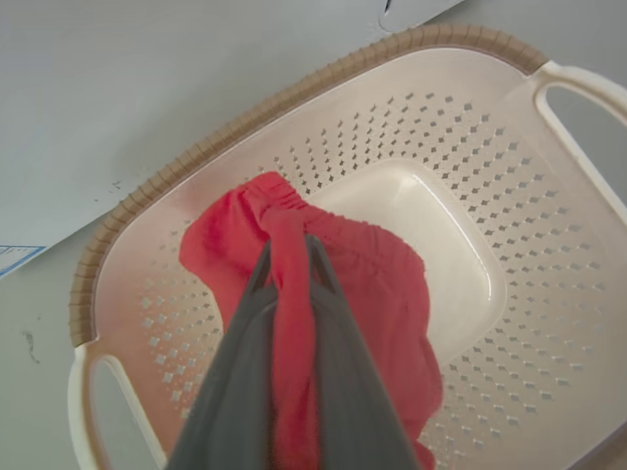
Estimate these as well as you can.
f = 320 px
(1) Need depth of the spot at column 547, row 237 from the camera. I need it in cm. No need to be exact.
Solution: ~24 centimetres
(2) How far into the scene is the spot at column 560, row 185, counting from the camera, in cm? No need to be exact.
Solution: ~21 centimetres
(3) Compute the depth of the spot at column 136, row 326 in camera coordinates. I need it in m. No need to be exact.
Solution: ~0.20 metres
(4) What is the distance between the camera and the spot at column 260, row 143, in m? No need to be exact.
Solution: ~0.20 metres
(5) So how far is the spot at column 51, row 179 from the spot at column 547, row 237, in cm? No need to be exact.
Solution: ~37 centimetres
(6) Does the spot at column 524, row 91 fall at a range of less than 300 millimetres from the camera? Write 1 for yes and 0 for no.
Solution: 1
